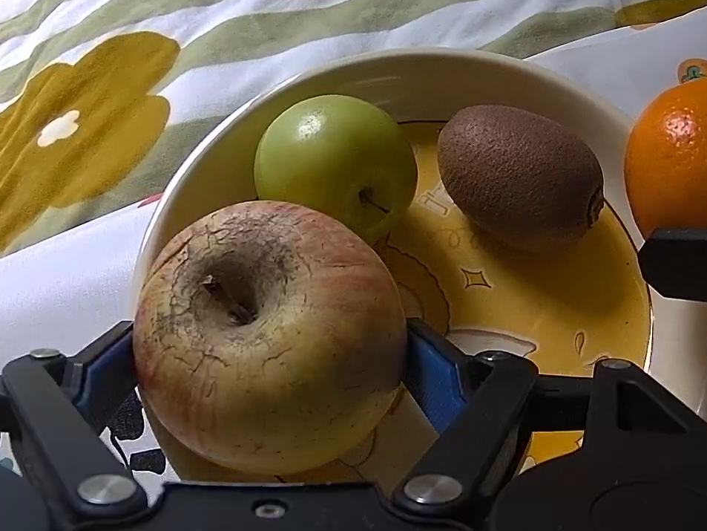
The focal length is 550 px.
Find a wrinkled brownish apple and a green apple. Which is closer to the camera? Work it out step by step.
Wrinkled brownish apple: pixel (268, 321), depth ≈ 11.9 cm
Green apple: pixel (338, 157), depth ≈ 17.4 cm
Depths: 11.9 < 17.4
Answer: wrinkled brownish apple
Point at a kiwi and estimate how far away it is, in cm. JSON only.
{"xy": [520, 174], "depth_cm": 17.3}
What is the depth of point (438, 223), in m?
0.204
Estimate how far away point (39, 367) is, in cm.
9.6
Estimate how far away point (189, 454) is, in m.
0.138
